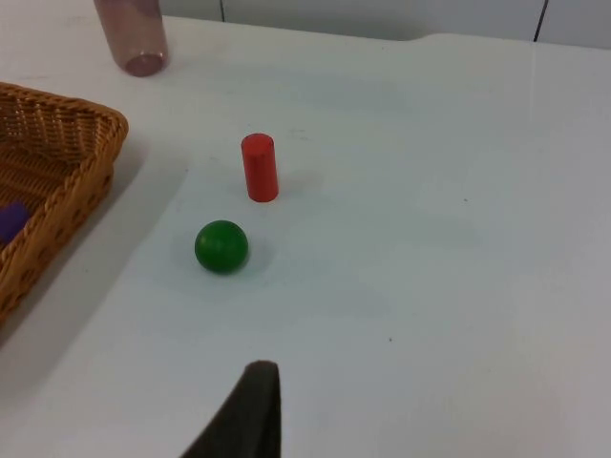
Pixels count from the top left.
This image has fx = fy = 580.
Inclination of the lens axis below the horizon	48 degrees
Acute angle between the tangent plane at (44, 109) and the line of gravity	16 degrees
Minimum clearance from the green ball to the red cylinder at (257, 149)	6 cm
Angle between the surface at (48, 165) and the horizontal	3 degrees
